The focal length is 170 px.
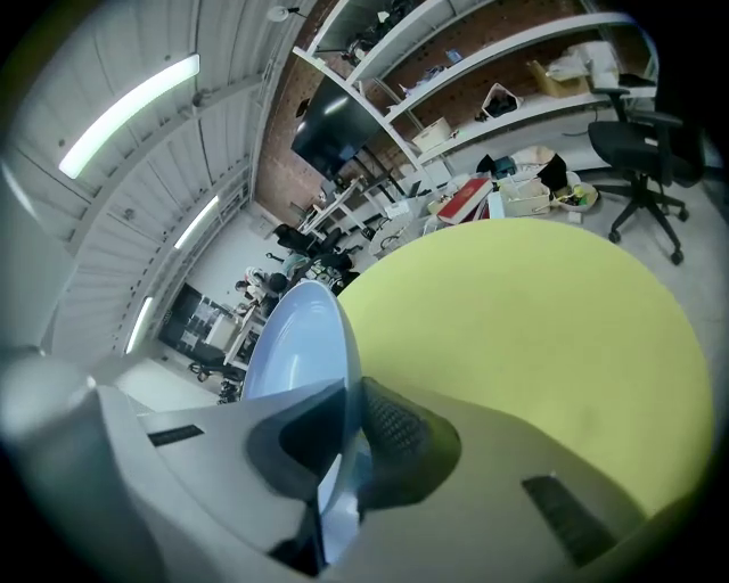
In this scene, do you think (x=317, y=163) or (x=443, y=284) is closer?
(x=443, y=284)

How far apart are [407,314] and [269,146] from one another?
3.805 metres

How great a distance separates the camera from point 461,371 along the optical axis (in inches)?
5.45

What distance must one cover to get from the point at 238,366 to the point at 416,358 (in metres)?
2.127

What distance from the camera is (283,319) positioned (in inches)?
7.60

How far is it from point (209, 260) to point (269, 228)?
6.387 feet

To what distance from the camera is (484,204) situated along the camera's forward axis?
0.640 metres

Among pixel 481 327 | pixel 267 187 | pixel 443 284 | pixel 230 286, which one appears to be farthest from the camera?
pixel 230 286

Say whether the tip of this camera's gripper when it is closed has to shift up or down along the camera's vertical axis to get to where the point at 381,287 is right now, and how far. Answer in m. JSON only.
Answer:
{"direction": "up", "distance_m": 0.067}

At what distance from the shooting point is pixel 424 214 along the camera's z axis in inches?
53.04

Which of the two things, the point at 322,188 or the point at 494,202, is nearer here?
the point at 494,202

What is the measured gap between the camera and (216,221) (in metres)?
3.474

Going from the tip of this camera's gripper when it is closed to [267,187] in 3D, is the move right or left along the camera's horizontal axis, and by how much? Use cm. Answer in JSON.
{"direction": "left", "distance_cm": 225.5}

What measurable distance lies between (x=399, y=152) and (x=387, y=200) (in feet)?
2.482

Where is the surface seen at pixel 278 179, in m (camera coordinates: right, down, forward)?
(-1.745, -2.463, 3.037)

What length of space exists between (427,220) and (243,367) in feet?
7.592

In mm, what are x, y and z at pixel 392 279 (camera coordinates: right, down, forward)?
(55, -27, 295)

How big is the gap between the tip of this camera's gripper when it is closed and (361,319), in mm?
185

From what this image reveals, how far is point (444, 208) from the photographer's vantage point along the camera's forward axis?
755 mm

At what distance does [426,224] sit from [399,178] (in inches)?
53.89

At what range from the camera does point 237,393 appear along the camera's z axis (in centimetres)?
289.9

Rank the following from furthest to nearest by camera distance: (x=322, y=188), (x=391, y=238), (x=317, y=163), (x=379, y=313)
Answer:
1. (x=322, y=188)
2. (x=317, y=163)
3. (x=391, y=238)
4. (x=379, y=313)

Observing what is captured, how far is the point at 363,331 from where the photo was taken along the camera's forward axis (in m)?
0.268

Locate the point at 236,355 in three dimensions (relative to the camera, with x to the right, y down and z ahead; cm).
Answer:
(-154.7, 75.5, 180.2)

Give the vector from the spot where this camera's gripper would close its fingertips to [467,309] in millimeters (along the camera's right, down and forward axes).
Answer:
(122, -38, 62)

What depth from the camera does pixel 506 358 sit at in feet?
0.381

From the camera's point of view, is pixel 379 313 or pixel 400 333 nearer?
pixel 400 333
